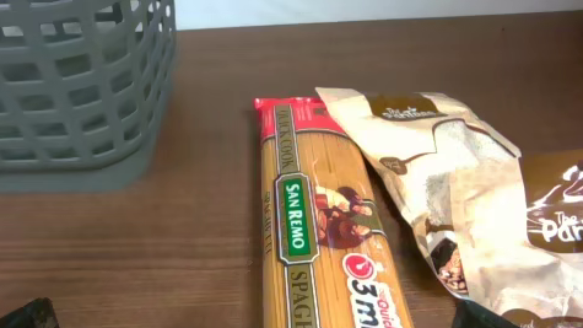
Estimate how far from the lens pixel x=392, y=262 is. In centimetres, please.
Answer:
Looks like 26.2 cm.
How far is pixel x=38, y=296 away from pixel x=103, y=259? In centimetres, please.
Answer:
It's about 4.7 cm.
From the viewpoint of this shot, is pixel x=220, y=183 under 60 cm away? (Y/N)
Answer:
Y.
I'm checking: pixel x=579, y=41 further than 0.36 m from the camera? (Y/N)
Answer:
Y.
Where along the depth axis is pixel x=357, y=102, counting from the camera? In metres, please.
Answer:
0.389 m from the camera.
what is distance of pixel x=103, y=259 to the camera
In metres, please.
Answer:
Depth: 0.276 m.
